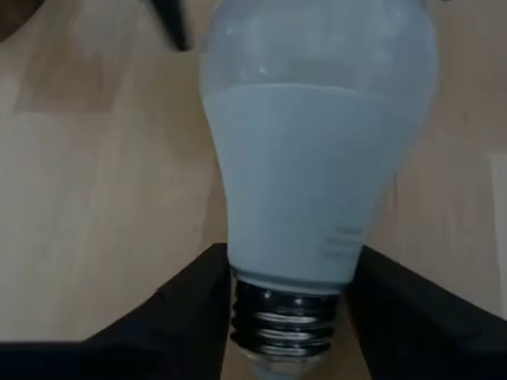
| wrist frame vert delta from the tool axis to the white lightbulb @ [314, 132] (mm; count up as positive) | 40 |
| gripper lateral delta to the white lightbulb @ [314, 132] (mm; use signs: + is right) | 3 |
